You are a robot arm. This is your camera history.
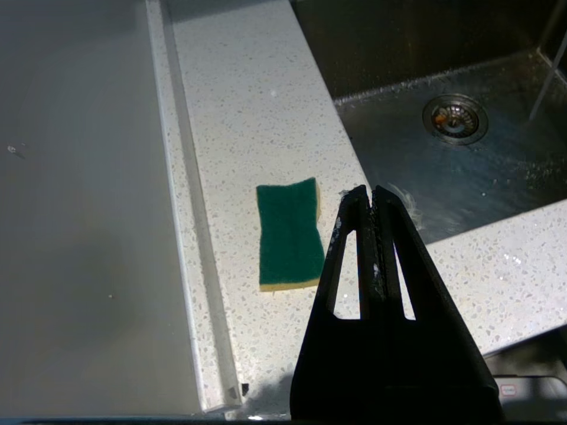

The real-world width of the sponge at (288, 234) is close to 2.1 inches.
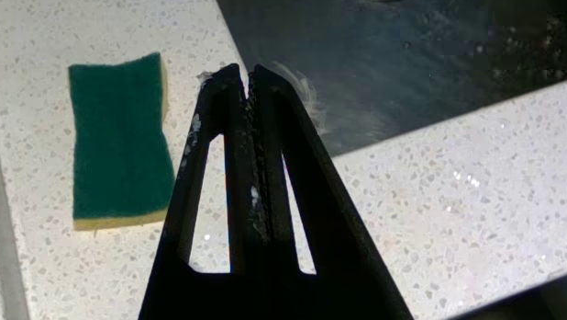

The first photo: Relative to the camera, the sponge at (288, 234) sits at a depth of 13.3 inches.
